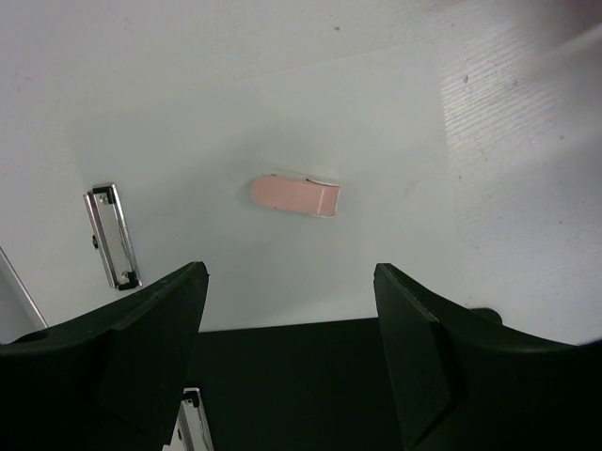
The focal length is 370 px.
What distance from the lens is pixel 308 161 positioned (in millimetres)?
291

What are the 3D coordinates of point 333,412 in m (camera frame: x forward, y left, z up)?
(0.338, -0.028, -0.168)

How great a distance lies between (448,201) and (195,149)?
0.21 meters

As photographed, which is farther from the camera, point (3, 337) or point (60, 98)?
point (3, 337)

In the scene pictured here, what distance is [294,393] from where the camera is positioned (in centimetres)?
33.9

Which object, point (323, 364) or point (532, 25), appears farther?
point (323, 364)

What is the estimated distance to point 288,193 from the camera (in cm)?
26.4

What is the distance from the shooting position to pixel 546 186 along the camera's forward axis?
27.2 centimetres

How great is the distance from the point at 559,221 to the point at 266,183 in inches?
8.76

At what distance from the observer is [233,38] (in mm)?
279

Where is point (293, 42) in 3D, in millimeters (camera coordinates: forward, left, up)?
(274, 7, 141)

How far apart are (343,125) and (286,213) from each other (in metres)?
0.08

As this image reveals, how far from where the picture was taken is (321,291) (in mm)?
314

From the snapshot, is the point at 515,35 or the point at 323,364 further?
the point at 323,364

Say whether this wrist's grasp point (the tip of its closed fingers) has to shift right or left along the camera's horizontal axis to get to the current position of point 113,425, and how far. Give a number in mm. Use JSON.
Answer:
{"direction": "left", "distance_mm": 36}

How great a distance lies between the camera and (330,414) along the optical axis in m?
0.34

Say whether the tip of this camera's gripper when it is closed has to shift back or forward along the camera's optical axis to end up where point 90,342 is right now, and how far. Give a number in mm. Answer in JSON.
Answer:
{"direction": "back", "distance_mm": 78}

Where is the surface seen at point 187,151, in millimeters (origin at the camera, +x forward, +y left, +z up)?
(302, 96, 65)

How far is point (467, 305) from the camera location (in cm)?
30.0

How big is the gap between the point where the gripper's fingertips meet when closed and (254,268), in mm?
172

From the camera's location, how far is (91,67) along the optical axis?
298 mm

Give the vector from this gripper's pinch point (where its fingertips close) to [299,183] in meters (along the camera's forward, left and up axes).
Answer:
(0.115, -0.003, 0.050)

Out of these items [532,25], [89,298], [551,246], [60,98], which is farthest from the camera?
[89,298]

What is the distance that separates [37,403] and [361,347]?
0.941 ft

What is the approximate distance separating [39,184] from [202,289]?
275mm

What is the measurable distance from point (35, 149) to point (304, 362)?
0.30 m

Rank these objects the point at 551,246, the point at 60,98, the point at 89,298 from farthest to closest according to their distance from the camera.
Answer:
the point at 89,298 → the point at 60,98 → the point at 551,246
